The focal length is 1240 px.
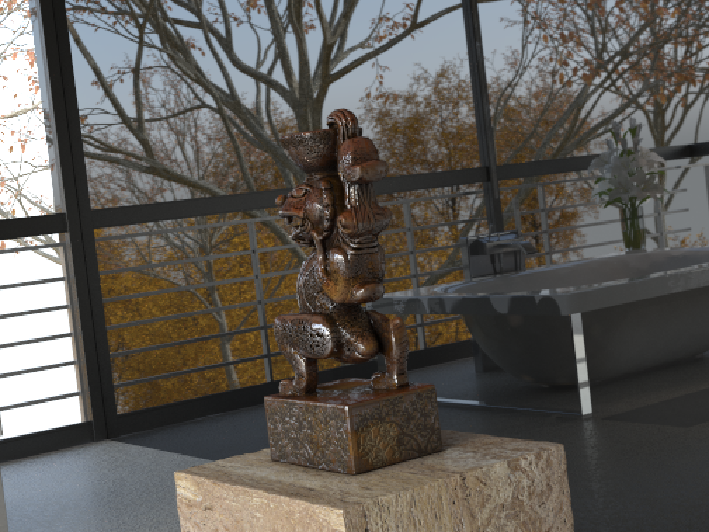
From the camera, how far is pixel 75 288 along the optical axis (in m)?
5.76

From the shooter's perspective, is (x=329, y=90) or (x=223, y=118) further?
(x=223, y=118)

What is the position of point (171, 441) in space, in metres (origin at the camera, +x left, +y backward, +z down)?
(0.78, -5.30, 0.75)

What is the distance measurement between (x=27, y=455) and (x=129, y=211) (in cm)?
124

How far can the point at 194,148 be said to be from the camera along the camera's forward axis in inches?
190

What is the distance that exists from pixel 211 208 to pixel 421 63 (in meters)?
1.38

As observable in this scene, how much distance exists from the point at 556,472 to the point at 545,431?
2.21 metres

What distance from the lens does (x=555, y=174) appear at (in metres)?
3.32

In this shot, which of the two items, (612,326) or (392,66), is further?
(392,66)

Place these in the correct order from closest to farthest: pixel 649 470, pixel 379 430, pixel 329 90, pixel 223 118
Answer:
pixel 379 430 < pixel 649 470 < pixel 329 90 < pixel 223 118

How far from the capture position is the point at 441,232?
3.72 m

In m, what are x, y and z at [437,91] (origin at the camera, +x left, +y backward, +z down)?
(-0.24, -3.65, -0.51)

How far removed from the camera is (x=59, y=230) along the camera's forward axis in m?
5.73

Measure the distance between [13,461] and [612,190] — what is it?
341 cm

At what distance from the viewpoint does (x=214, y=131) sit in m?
4.70

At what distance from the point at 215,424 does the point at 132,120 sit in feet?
4.37

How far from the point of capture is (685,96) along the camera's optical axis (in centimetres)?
295

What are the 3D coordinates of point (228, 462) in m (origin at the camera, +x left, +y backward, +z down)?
(0.14, -1.42, 0.22)

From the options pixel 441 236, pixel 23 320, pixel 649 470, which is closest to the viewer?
pixel 649 470

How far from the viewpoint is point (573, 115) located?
3.24 meters

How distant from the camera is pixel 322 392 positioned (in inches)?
54.2

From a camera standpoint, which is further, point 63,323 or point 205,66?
point 63,323

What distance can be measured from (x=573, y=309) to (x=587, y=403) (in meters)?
0.25
